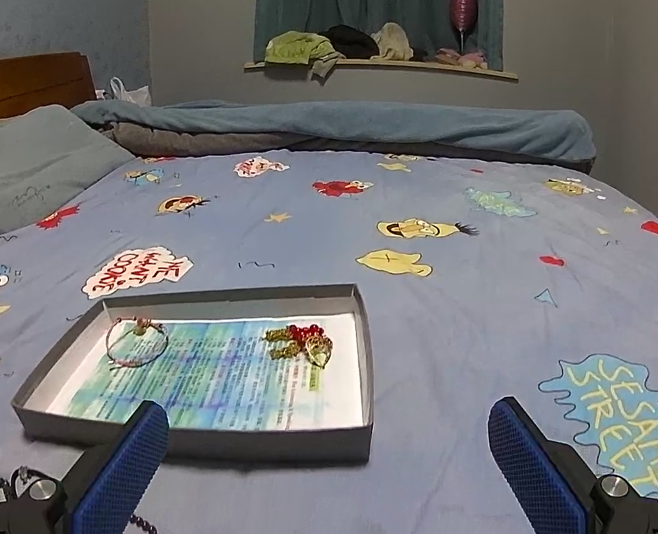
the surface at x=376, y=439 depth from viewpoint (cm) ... 25.9
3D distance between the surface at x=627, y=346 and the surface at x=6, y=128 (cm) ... 149.8
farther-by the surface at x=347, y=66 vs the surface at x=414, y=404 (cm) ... 185.0
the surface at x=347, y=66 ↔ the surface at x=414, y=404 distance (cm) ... 225.3
